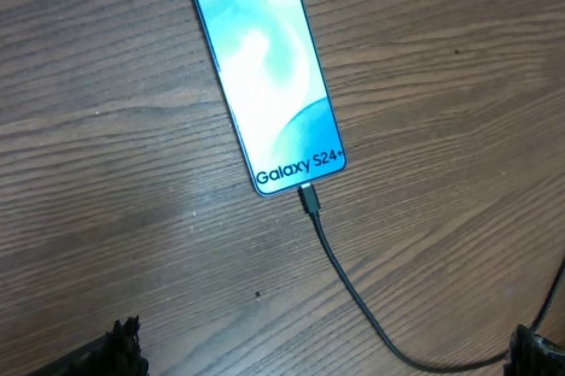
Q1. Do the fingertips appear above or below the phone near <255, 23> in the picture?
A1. below

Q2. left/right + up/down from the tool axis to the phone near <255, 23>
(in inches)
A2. left 2.0 inches, then up 2.8 inches

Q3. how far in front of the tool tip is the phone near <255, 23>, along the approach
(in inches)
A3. about 9.1 inches

